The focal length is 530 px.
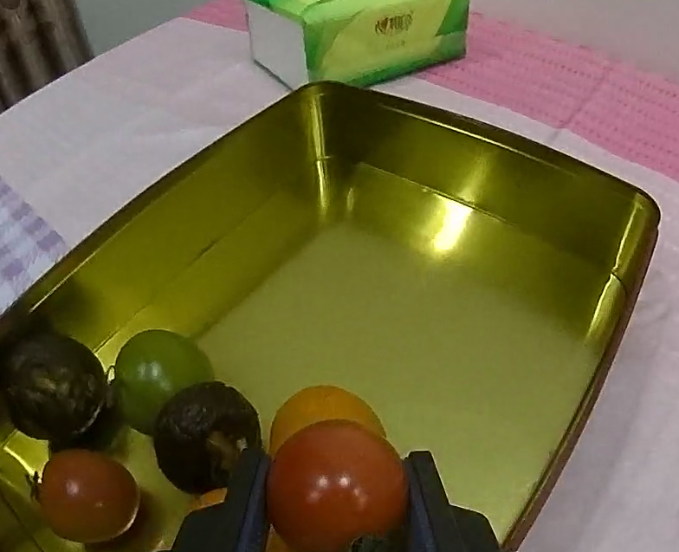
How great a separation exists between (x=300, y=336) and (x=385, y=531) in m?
0.124

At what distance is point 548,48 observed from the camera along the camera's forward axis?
0.386 m

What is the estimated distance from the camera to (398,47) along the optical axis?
1.112ft

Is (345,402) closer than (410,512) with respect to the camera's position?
No

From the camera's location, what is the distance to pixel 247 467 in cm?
10.5

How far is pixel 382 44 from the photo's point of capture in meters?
0.331

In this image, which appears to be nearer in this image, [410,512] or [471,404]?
[410,512]

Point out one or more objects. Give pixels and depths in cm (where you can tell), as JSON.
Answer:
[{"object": "green fruit", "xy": [163, 373], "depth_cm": 16.7}, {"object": "gold tin", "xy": [626, 290]}, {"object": "red tomato", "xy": [336, 495], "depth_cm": 9.2}]

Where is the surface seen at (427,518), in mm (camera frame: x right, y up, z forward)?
(16, -44, 89)

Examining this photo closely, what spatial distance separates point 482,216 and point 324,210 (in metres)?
0.077

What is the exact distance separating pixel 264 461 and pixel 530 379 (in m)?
0.118

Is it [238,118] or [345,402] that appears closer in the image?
[345,402]

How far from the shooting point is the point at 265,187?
262mm

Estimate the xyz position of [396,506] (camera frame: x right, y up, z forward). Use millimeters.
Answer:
(11, -44, 96)

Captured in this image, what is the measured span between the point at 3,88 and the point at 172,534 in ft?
3.706

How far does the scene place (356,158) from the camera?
275mm

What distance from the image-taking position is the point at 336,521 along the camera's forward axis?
0.294ft

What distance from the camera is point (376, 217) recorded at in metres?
0.254
